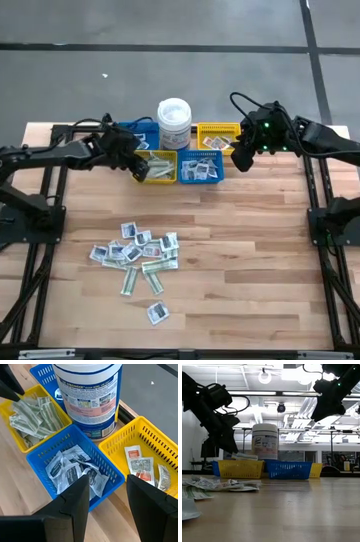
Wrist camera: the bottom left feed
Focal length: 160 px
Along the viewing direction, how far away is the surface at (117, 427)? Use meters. 0.371 m
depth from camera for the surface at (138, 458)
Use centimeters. 32.7 cm
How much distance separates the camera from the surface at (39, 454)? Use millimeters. 315 mm
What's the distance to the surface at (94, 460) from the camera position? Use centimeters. 32.3 cm
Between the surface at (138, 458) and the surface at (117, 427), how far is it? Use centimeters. 9.0 cm
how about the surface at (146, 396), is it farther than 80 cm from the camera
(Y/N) Y
